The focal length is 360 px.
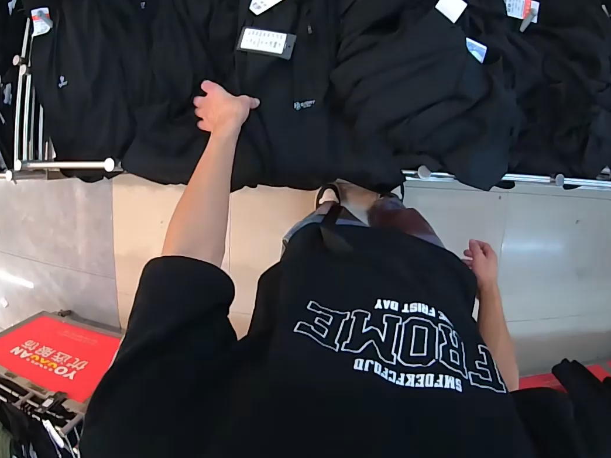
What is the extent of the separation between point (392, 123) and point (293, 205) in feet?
2.918

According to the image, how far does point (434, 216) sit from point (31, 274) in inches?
80.03

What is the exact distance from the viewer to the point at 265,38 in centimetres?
58.4

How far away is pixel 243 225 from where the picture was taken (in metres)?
1.430

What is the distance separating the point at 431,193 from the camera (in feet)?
4.425

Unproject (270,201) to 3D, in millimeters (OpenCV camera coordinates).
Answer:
(-137, -109, 1416)

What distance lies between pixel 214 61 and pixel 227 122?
24.2 centimetres

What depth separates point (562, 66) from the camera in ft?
1.647

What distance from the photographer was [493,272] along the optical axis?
2.011 ft

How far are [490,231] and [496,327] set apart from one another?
992 millimetres

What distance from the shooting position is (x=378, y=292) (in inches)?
14.82

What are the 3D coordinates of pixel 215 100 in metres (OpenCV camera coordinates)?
(-0.139, -0.202, 0.528)

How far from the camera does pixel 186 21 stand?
2.020 feet

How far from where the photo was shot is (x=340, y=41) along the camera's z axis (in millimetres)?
576

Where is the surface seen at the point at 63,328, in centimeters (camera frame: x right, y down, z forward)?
(-110.9, 50.4, 137.1)

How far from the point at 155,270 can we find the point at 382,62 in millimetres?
458

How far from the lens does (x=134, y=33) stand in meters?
0.619

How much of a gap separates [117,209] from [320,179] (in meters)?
1.217
